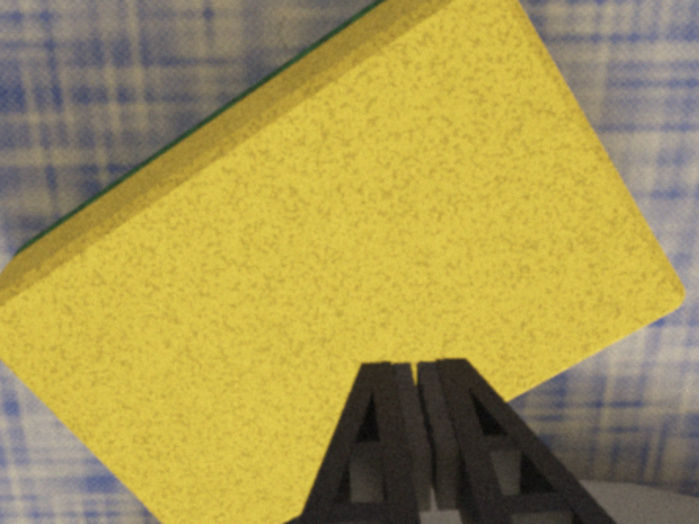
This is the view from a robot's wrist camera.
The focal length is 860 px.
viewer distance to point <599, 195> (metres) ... 0.150
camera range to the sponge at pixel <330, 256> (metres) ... 0.153
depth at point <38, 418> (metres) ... 0.204
